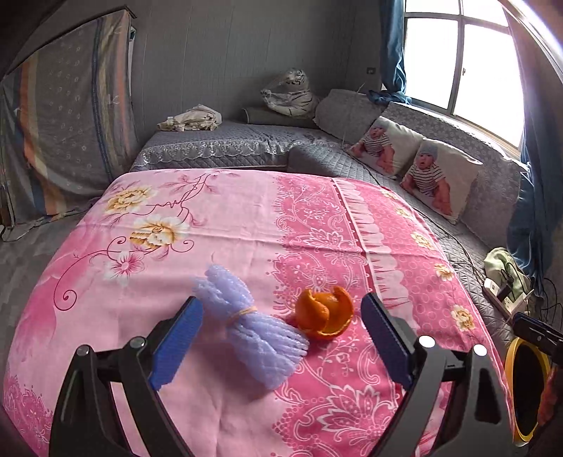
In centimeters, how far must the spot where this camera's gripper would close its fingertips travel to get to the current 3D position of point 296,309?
8.7

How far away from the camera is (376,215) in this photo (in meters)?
0.388

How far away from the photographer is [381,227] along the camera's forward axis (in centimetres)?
35.7

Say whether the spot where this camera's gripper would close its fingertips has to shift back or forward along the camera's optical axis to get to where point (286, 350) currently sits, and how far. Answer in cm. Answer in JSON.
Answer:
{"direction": "forward", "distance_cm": 3.5}

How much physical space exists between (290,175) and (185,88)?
189.8 cm

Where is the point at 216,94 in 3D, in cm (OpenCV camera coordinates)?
(-63.1, -140.3, 167.6)

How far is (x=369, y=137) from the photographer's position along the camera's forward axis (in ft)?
3.883

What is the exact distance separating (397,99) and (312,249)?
1686 millimetres

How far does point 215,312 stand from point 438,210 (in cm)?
105.5

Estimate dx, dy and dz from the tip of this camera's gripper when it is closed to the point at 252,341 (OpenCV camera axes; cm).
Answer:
(-2.4, 4.9, 3.2)

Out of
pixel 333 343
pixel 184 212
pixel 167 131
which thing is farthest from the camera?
pixel 167 131

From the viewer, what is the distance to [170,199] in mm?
356

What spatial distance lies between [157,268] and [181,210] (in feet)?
0.429

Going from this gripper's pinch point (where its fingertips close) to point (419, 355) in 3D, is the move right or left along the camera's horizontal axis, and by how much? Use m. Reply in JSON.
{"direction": "right", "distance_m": 0.054}

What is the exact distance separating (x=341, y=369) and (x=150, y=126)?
230.2 cm

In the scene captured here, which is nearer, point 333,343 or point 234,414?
point 234,414

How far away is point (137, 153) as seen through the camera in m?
1.403

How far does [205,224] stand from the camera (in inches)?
12.34

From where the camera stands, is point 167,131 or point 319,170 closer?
point 319,170

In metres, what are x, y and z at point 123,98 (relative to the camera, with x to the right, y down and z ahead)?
(-1.200, -1.066, 1.040)

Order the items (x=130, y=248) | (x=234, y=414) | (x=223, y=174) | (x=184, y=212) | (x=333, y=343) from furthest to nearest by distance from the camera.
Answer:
(x=223, y=174)
(x=184, y=212)
(x=130, y=248)
(x=333, y=343)
(x=234, y=414)

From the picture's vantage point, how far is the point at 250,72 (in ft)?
5.379

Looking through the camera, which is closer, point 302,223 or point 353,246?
point 353,246

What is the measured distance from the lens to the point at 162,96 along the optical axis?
4.853 feet

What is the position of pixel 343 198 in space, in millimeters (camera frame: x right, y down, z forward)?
(125, -83, 420)

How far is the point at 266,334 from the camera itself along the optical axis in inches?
6.69

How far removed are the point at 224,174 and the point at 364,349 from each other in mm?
414
